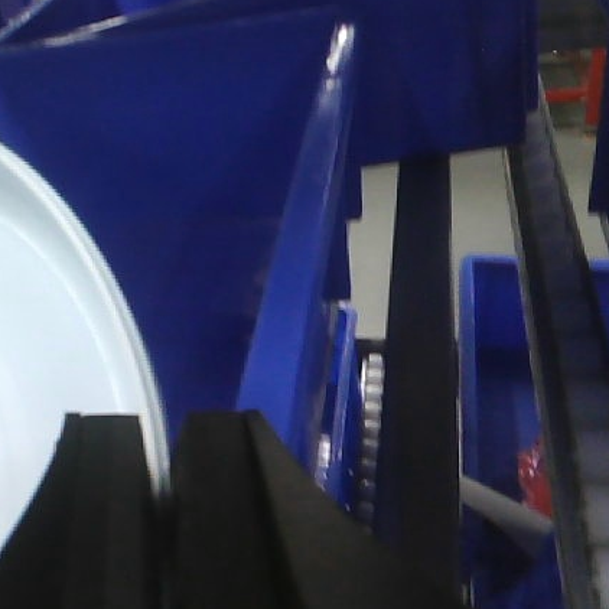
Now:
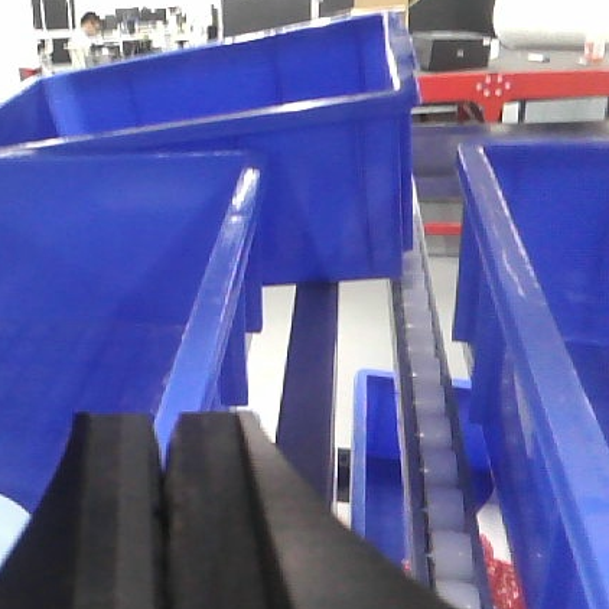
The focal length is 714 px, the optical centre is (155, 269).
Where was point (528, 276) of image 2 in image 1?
out of view
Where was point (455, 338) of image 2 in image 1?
[591, 208]
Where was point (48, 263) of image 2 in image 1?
[122, 158]
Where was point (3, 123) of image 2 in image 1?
[63, 10]
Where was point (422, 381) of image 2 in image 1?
[551, 262]
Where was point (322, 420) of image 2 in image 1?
[438, 311]
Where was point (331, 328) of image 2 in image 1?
[441, 207]
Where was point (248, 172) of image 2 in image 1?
[343, 27]
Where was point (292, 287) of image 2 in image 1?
[393, 165]
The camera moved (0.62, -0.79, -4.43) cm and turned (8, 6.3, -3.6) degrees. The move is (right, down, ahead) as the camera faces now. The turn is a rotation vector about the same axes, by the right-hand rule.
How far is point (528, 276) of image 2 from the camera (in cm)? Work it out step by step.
In image 1: out of view, so can't triangulate
Estimated depth: about 37.5 cm
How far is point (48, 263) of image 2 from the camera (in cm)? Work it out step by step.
In image 1: (122, 158)
Lens distortion: small
Corrected for the turn = (122, 158) rotated by (-8, -6.3, 3.6) degrees = (47, 254)
Disparity in y = 254 - 263 = -9 px, too small to triangulate
Estimated depth: about 67.2 cm
